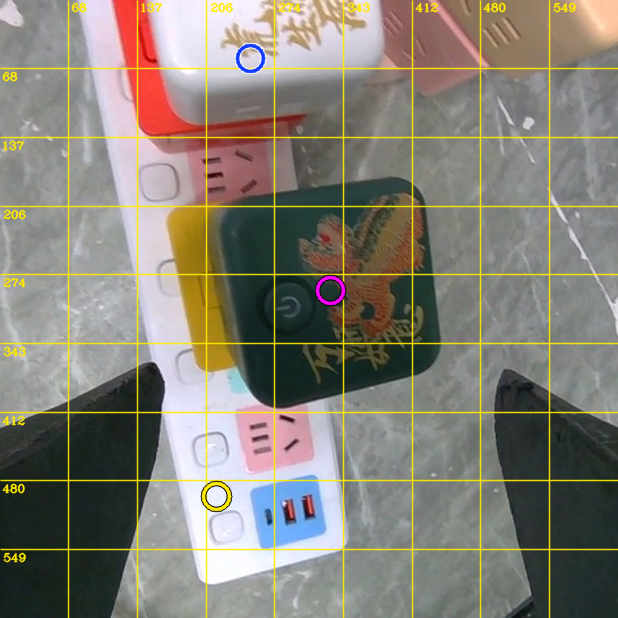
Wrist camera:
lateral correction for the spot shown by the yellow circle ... Left by 6.0 centimeters
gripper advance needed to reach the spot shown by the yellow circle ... 2.0 centimeters
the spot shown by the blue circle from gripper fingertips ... 8.2 centimeters
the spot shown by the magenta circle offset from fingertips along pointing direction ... 1.6 centimeters
